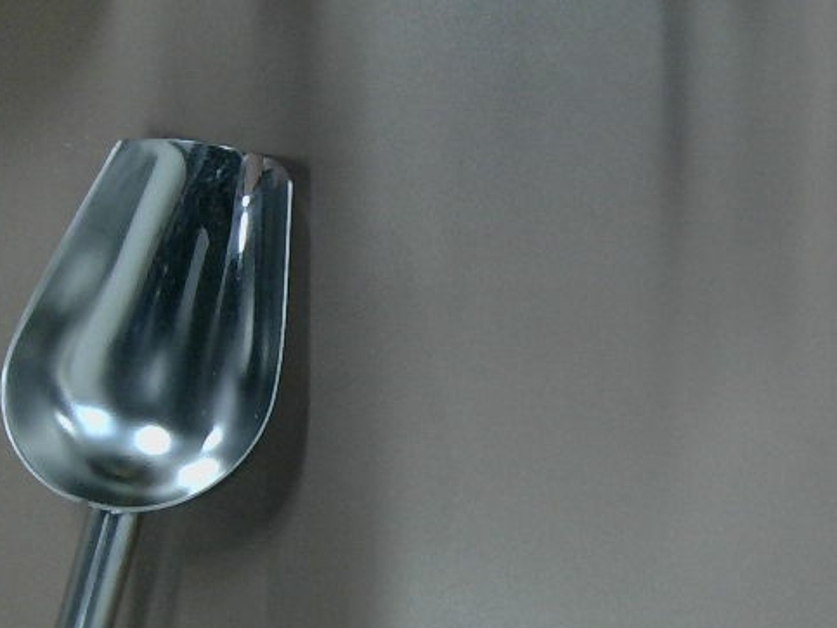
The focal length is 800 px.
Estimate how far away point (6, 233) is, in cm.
32.4
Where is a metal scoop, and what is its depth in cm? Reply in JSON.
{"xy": [153, 368], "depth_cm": 29.4}
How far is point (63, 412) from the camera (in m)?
0.284
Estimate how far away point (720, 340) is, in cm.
32.9
